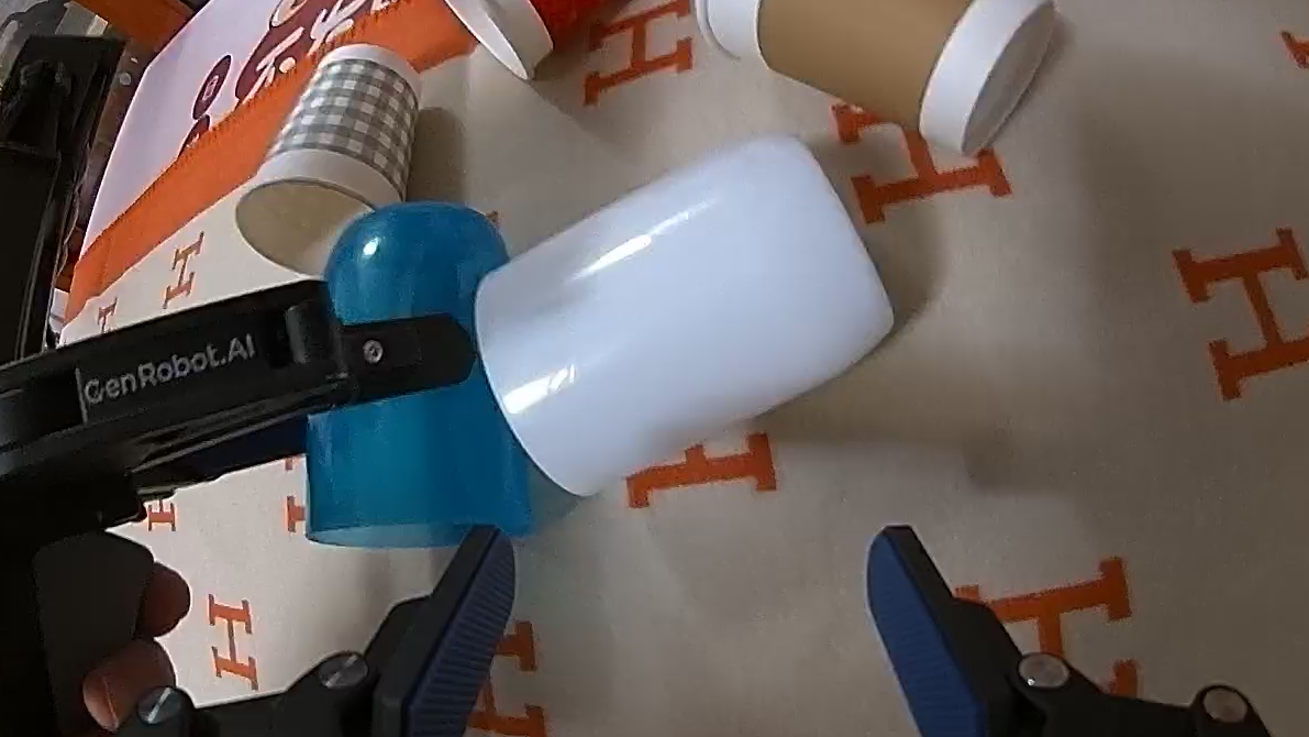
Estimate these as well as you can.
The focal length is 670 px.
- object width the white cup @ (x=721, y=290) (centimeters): 6
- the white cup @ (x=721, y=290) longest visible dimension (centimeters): 9
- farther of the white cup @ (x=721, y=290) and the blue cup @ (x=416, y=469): blue cup
